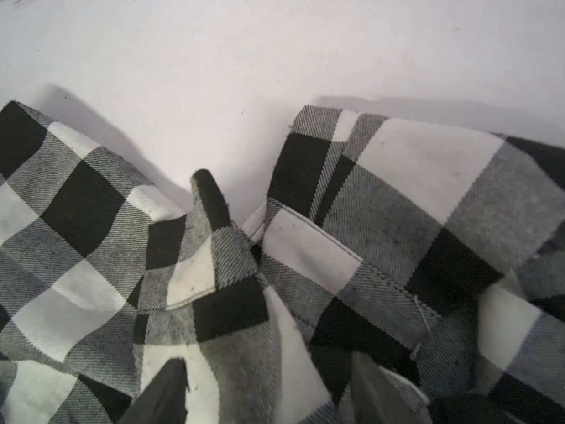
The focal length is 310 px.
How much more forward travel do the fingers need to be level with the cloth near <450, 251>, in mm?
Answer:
The cloth near <450, 251> lies ahead of the gripper tips, along the gripper axis, by 29 millimeters.
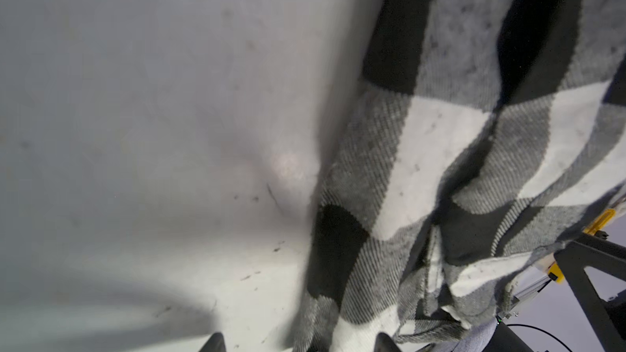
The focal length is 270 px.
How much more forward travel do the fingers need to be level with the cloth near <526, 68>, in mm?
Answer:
The cloth near <526, 68> lies ahead of the gripper tips, along the gripper axis, by 11 millimeters.
